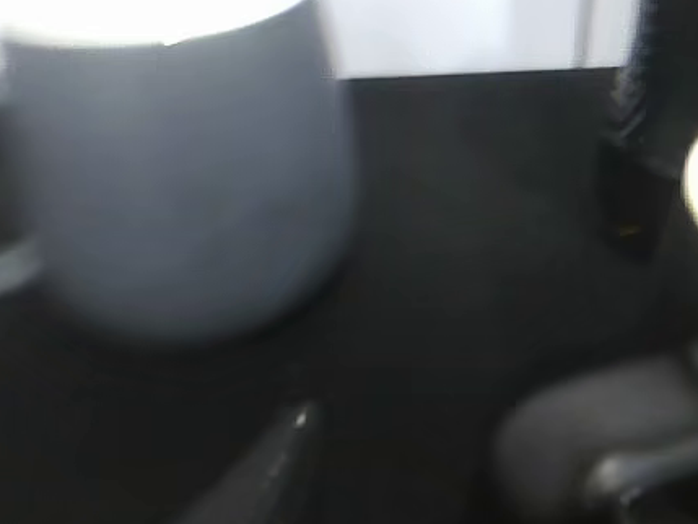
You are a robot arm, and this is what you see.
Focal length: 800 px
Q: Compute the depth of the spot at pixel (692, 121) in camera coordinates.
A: The spot at pixel (692, 121) sits about 19.5 cm away.
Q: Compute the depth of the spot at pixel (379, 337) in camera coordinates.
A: The spot at pixel (379, 337) sits about 19.5 cm away.
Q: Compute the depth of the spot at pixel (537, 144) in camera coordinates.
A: The spot at pixel (537, 144) sits about 28.0 cm away.
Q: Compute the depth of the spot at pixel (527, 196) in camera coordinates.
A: The spot at pixel (527, 196) sits about 24.9 cm away.
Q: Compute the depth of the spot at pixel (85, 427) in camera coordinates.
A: The spot at pixel (85, 427) sits about 17.7 cm away.
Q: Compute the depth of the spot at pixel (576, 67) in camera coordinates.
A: The spot at pixel (576, 67) sits about 34.0 cm away.
